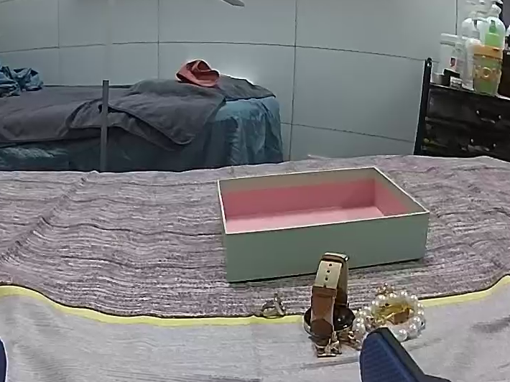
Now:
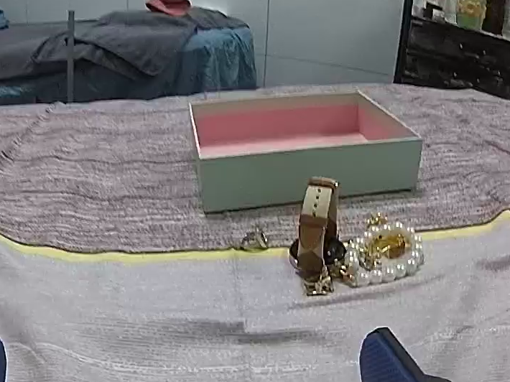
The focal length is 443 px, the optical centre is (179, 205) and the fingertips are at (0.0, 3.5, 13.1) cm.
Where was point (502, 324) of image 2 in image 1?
[493, 380]
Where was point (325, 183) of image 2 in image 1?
[335, 258]
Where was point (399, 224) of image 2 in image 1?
[404, 292]
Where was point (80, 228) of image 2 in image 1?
[115, 293]
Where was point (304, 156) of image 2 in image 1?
[322, 230]
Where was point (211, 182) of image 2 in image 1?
[235, 253]
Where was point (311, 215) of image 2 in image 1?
[322, 287]
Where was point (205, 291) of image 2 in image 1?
[228, 353]
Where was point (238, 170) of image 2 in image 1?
[260, 243]
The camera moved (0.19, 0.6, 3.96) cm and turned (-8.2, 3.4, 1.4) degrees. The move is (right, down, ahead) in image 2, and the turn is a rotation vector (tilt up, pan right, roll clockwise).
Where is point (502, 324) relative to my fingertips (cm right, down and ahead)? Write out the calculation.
Match in image 1: (493, 380)
Lens distortion: too large to triangulate
Depth by eye ≈ 20.1 cm
Right of the camera ≈ 18.9 cm
Down from the camera ≈ 6.9 cm
From the fingertips = (right, down, depth) − fingertips = (18.9, 6.9, 20.1) − (0.0, 3.5, 13.1) = (18.9, 3.4, 7.0) cm
If I closed now, would that point be between the fingertips? no
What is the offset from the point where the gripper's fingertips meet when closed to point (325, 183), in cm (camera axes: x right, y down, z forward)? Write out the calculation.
Match in image 1: (335, 258)
Lens distortion: too large to triangulate
Depth by eye ≈ 27.1 cm
Right of the camera ≈ 9.3 cm
Down from the camera ≈ -1.4 cm
From the fingertips = (right, down, depth) − fingertips = (9.3, -1.4, 27.1) − (0.0, 3.5, 13.1) = (9.3, -4.9, 14.0) cm
If I closed now, would that point be between the fingertips? no
